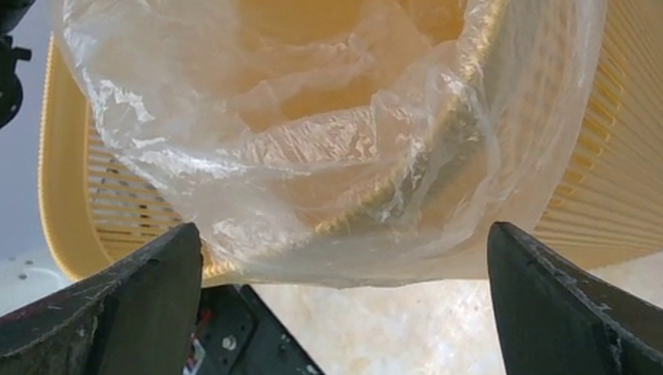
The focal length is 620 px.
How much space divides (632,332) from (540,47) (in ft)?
0.266

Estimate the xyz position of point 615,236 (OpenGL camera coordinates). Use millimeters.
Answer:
(132, -23, -283)

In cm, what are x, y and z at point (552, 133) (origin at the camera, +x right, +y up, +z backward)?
(5.7, 1.4, -15.7)

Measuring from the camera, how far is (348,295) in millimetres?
549

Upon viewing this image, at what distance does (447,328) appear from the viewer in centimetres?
47.5

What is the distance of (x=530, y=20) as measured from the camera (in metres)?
0.138

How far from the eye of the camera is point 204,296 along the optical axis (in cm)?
66.9

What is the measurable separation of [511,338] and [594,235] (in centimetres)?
15.3

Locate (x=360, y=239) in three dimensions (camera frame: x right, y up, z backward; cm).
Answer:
(0.7, -1.2, -14.7)

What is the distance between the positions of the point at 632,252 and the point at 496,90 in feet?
0.825

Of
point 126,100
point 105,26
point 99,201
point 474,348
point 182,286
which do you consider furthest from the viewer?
point 474,348

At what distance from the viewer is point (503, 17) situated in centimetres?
13.1

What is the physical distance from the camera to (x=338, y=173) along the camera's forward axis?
142 millimetres

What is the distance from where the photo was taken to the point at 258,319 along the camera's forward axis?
619 mm

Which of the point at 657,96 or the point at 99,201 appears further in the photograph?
the point at 99,201

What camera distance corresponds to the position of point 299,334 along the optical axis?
58.2 cm

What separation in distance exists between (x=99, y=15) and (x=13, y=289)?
1.241 feet

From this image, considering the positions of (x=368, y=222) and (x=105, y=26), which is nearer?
(x=368, y=222)

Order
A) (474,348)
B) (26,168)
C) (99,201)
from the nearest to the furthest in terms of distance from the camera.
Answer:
(99,201), (474,348), (26,168)

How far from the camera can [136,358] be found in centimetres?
10.7

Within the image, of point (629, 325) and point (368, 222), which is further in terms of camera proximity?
point (368, 222)

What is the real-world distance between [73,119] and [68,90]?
0.58 inches
